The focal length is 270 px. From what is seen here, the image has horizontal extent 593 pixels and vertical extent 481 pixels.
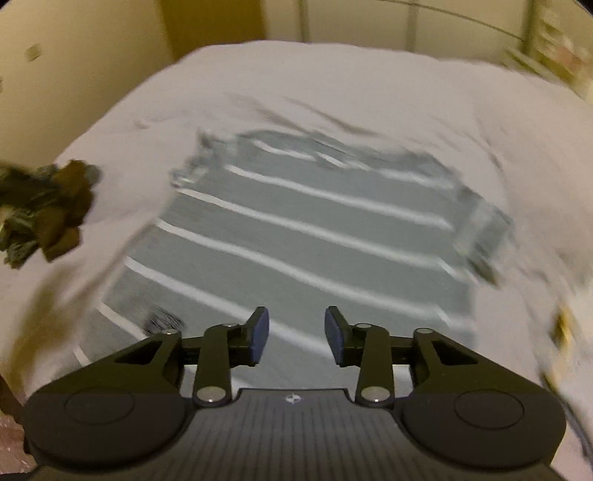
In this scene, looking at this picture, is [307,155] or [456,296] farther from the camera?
[307,155]

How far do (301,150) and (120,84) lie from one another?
1.868 meters

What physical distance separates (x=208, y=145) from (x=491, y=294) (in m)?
0.641

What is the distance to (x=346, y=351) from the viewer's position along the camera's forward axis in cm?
8.7

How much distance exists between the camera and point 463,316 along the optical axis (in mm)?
321

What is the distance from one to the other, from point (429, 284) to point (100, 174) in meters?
0.799

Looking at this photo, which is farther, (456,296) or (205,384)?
(456,296)

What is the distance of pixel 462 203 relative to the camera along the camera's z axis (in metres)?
0.432

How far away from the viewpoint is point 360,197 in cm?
46.3

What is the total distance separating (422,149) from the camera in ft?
1.719

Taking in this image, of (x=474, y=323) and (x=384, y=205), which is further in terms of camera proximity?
(x=384, y=205)

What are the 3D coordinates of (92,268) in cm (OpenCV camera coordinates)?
(-39.0, 4.1, 42.2)

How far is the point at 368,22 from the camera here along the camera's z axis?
1.356m

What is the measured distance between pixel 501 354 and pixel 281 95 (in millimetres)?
772

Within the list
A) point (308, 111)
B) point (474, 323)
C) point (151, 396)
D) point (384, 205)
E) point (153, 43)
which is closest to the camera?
point (151, 396)

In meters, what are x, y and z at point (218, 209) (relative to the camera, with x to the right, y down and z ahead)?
(-0.134, -0.068, 0.475)

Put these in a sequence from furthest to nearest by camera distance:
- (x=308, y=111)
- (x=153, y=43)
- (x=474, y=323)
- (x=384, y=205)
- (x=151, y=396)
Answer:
1. (x=153, y=43)
2. (x=308, y=111)
3. (x=384, y=205)
4. (x=474, y=323)
5. (x=151, y=396)

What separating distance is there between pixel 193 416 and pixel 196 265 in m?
0.387

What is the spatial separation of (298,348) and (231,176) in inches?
14.09

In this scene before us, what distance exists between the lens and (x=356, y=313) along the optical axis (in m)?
0.348

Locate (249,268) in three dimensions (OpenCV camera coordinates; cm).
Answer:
(-6.4, 3.1, 40.2)

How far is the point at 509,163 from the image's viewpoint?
1.501 feet

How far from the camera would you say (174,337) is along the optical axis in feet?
0.267
